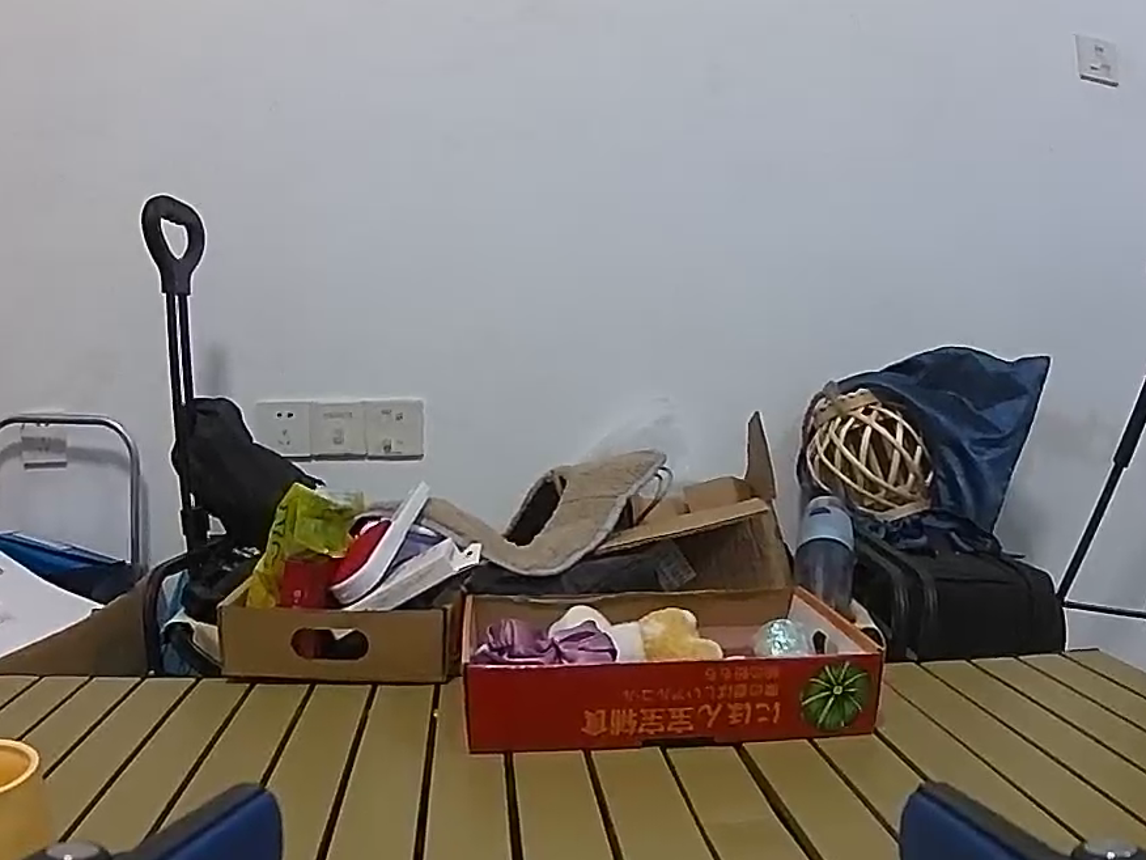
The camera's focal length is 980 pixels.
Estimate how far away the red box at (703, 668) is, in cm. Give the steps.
Real size ≈ 32.4 cm
Edges: (463, 675), (882, 664)
Apparent size = √((882 − 463)² + (675 − 664)²) = 419 px
Depth = focal length × real size ÷ apparent size = 980 × 32.4 ÷ 419 = 75.8 cm
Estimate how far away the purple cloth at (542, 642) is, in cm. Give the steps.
Real size ≈ 10.9 cm
Edges: (483, 642), (612, 642)
Apparent size = 612 − 483 = 129 px
Depth = focal length × real size ÷ apparent size = 980 × 10.9 ÷ 129 = 82.8 cm
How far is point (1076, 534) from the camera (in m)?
1.572
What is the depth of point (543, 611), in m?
0.935
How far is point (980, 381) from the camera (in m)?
1.323
